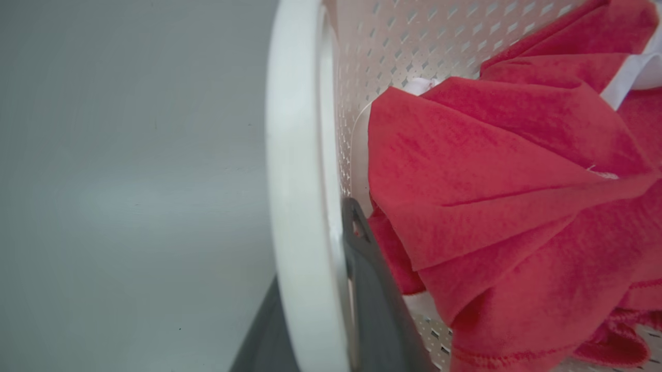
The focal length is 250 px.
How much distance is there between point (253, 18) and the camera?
0.35 m

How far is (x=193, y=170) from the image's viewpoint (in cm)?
25.8

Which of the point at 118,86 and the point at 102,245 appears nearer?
the point at 102,245

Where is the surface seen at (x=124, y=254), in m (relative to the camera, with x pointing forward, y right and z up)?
(0.260, -0.223, -0.063)

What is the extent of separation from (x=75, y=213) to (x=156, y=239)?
10.4 cm

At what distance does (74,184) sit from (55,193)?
0.149 feet

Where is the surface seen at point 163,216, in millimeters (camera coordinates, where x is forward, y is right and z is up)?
(261, -178, -21)

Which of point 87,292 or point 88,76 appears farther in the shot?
point 88,76

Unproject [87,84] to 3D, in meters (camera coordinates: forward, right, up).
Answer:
(0.332, -0.346, 0.157)

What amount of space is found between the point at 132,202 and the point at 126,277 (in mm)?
80

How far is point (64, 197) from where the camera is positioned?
267 millimetres

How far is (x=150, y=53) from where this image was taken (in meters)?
0.34

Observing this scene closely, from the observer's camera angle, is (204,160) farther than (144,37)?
No

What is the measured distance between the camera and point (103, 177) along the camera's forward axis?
268mm

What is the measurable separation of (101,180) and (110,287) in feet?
0.38

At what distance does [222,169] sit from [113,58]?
27.6 centimetres

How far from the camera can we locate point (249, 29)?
35.1 cm

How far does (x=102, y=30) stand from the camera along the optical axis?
338 mm

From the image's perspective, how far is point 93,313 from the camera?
0.25 m

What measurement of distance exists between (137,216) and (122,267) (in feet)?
0.19

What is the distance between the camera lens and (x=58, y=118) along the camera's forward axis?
32.7 centimetres
